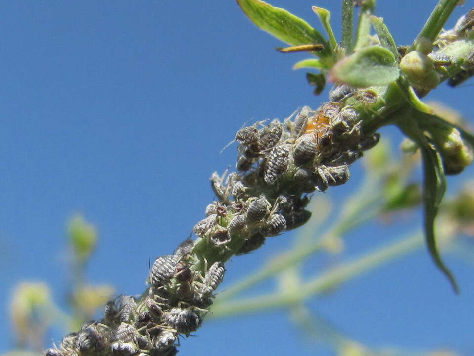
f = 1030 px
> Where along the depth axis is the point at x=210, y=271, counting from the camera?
6.7 cm
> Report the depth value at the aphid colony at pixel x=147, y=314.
6.6 cm
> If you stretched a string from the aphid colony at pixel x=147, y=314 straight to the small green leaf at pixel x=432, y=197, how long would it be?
2.0 cm
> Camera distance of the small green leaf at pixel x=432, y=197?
6.7 cm
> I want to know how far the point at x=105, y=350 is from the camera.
6.4 cm
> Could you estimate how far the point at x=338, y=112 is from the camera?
6.6 cm
